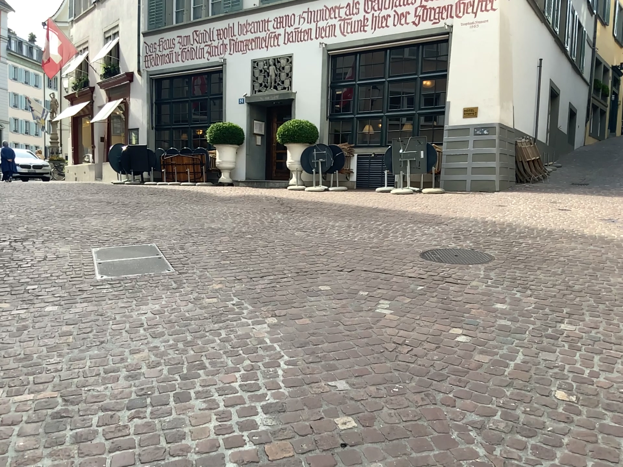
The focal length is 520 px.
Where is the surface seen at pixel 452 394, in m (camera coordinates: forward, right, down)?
(2.56, 0.72, 0.79)

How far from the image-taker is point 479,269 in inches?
189

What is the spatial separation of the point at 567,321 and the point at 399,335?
1.18m

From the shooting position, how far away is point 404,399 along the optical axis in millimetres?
2521

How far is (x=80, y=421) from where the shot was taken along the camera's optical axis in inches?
90.4

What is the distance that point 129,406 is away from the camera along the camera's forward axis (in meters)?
2.43

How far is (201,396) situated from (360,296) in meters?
1.84

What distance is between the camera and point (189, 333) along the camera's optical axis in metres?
3.31

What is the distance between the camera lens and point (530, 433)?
7.29 ft

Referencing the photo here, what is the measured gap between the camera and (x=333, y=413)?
2.39 meters

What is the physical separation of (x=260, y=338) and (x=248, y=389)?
66 centimetres

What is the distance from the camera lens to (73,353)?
9.84ft

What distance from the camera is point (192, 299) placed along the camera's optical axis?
4.02 m

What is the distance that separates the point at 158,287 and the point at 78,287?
0.66 meters

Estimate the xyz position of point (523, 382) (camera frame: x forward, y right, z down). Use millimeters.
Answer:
(2672, 1117, 763)

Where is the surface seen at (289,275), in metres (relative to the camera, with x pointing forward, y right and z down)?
(4.77, -0.15, 0.38)

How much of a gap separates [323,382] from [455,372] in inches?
28.3
